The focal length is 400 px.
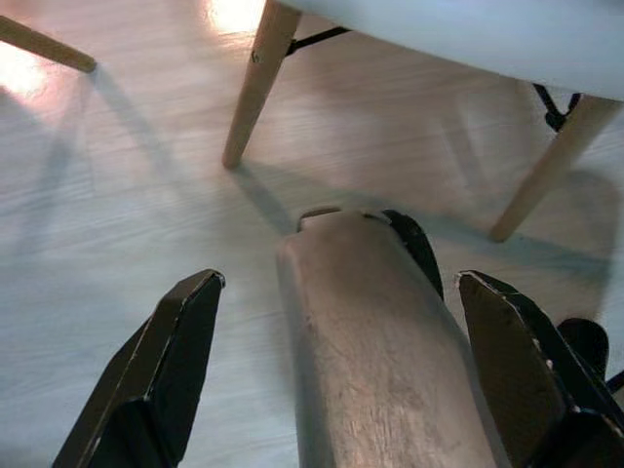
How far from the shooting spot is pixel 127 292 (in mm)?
504

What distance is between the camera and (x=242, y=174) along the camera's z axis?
1.696 ft

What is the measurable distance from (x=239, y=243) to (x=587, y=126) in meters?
0.38

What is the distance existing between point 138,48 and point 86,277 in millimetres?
315

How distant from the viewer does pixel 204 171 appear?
0.52 metres

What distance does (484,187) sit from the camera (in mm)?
522

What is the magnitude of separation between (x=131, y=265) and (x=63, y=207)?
4.71 inches

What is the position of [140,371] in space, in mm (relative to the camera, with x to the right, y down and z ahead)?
(-31, 25, 69)

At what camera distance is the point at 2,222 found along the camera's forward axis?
0.51 meters

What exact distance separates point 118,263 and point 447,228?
0.43 m

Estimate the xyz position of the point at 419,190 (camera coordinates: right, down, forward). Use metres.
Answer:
(0.137, -0.055, 0.519)

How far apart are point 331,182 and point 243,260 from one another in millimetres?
152

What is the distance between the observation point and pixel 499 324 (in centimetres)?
8.8

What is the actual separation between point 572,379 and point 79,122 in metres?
0.61

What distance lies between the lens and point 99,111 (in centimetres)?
52.8

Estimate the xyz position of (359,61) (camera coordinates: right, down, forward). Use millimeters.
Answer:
(60, -230, 535)

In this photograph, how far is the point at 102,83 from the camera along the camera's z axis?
0.53 meters

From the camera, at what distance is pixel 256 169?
518mm
